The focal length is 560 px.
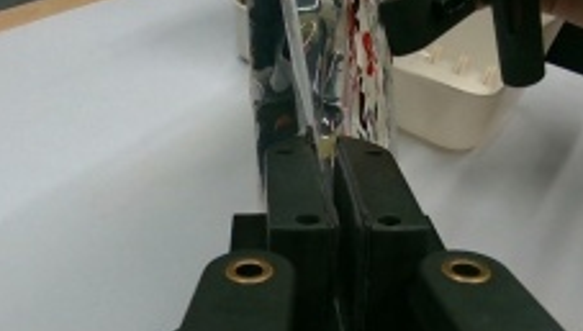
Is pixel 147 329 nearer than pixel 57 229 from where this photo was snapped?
Yes

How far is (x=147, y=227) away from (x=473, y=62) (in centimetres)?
32.4

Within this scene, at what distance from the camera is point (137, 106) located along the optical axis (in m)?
0.401

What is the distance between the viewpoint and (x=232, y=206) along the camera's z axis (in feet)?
1.072

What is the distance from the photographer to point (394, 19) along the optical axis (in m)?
0.214

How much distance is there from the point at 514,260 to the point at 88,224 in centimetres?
24.1

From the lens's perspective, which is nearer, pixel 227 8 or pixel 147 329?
pixel 147 329

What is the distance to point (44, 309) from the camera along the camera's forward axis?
0.252 m

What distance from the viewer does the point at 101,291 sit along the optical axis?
10.37 inches

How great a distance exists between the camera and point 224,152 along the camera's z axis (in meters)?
0.368

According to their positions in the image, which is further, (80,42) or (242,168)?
(80,42)

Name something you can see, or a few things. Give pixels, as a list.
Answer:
- pouch [317, 19]

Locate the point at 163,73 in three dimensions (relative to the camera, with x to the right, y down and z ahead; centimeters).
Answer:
(-10.1, -7.2, 44.4)

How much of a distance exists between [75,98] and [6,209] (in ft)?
0.394

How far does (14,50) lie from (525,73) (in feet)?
1.228

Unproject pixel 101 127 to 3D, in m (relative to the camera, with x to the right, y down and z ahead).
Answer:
(-0.128, -0.025, 0.376)

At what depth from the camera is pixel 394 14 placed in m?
0.213

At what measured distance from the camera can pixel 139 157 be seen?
0.354 metres
